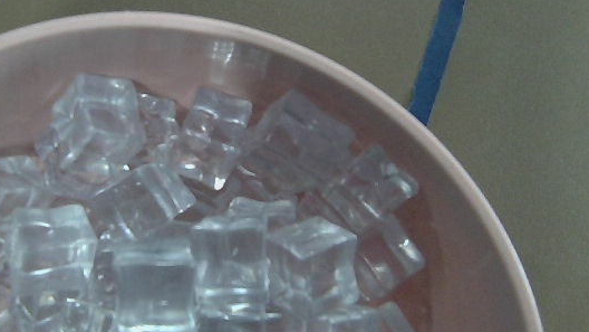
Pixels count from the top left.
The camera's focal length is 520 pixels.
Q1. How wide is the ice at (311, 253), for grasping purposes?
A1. Something like 1.0 in.

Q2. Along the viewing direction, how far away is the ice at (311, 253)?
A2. About 6.2 in from the camera.

